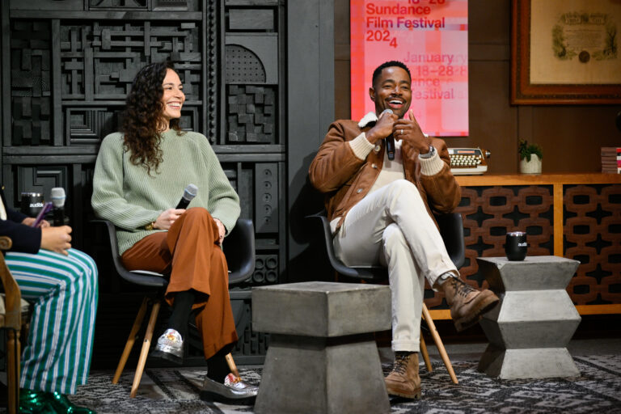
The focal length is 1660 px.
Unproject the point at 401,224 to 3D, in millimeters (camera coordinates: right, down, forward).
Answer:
(385, 74, 7047)

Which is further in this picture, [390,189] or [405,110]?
[405,110]

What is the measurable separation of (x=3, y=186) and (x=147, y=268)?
1295mm

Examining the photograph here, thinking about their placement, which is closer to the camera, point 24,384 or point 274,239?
point 24,384

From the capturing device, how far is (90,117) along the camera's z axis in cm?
845

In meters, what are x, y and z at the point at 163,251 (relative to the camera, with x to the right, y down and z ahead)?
(-0.64, 0.19, 7.20)

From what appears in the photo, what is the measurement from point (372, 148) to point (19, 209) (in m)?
1.88

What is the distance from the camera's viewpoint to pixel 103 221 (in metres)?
7.36

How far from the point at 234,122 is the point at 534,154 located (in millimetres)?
2144

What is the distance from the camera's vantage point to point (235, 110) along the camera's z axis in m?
8.60

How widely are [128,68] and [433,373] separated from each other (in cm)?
222

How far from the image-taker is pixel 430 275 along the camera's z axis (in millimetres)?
6816

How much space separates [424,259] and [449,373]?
73cm

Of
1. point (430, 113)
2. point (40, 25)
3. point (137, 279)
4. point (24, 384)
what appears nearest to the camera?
point (24, 384)

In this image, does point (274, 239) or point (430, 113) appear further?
point (430, 113)

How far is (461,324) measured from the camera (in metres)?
6.66

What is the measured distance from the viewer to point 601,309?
9672mm

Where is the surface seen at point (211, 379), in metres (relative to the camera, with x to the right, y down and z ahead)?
(-0.40, 0.70, 6.73)

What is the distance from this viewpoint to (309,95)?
8648mm

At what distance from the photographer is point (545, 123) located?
10687mm

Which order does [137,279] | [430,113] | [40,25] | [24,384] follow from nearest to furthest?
1. [24,384]
2. [137,279]
3. [40,25]
4. [430,113]

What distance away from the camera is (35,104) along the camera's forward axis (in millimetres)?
8391

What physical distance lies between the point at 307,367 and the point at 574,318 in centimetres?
199
